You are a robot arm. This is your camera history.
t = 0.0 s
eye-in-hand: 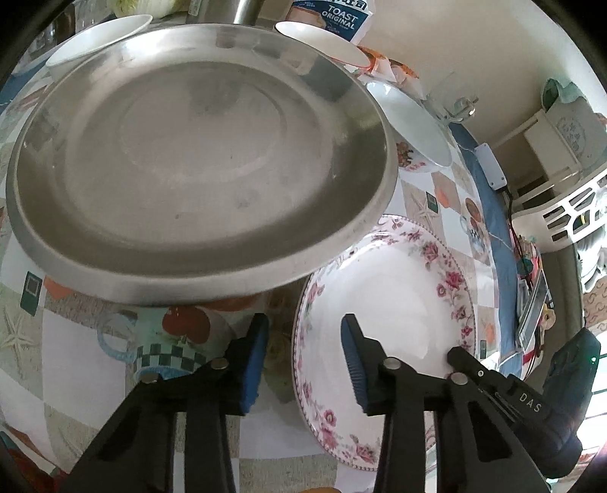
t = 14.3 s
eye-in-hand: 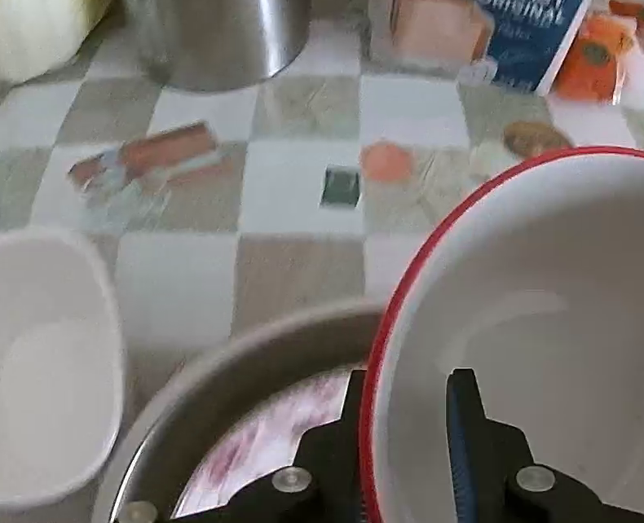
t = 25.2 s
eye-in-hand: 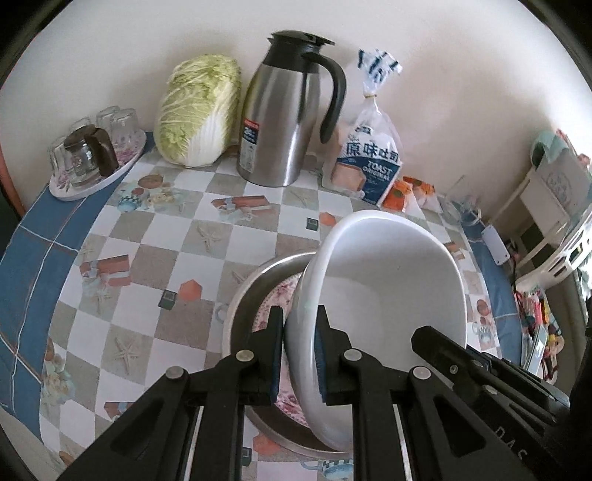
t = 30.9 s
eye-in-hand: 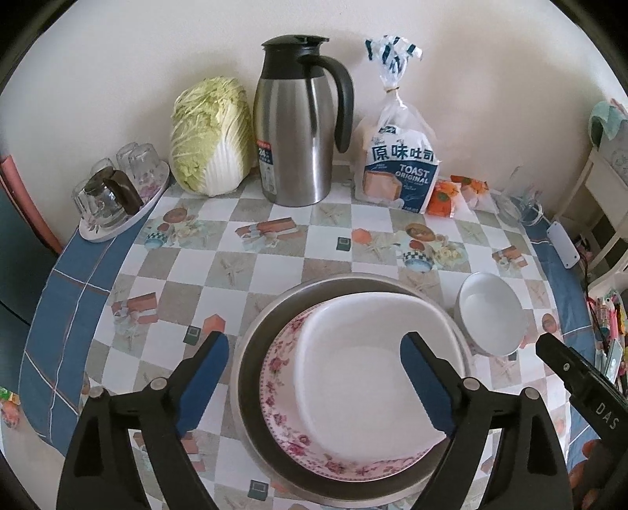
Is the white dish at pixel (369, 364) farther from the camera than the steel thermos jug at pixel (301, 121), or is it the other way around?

The steel thermos jug

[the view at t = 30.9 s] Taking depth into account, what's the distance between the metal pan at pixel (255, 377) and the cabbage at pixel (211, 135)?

0.322 m

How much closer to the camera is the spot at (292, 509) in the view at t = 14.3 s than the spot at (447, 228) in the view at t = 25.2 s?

0.396 m

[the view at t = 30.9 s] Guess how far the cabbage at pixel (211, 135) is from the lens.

0.290 m

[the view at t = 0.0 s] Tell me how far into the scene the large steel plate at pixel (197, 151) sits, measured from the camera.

0.109 m

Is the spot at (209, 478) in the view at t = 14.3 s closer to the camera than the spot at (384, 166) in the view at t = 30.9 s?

Yes

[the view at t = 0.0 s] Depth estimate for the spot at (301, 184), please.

0.126 m

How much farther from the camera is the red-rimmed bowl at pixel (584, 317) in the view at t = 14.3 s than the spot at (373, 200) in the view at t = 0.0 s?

0.031 m

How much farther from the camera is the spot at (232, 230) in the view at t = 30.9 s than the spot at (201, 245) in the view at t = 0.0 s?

0.270 m

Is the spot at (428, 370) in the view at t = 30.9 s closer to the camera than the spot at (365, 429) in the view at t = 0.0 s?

Yes

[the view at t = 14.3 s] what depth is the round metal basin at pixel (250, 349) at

0.178 m

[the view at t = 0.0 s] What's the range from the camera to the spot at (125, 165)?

0.088 m

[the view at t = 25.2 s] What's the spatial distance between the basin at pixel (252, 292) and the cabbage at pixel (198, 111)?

0.280 m

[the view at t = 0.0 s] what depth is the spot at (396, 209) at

0.203 m

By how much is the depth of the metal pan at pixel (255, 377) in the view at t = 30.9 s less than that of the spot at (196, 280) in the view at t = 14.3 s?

0.058 m

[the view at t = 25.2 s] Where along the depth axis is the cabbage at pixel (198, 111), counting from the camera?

0.272 m

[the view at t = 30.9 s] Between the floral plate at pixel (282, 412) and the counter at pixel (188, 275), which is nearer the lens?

The floral plate

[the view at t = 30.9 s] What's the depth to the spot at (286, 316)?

0.231 m

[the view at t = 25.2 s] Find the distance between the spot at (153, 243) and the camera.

0.281 m

